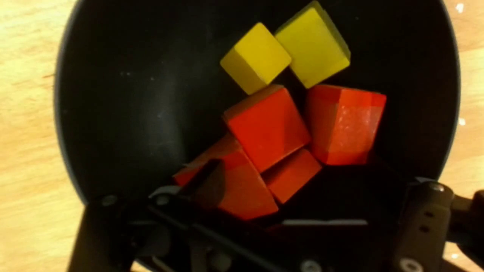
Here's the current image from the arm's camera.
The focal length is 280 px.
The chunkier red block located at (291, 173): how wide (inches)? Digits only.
0.7

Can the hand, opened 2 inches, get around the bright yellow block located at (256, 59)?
yes

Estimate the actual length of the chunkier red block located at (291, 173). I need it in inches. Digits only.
1.3

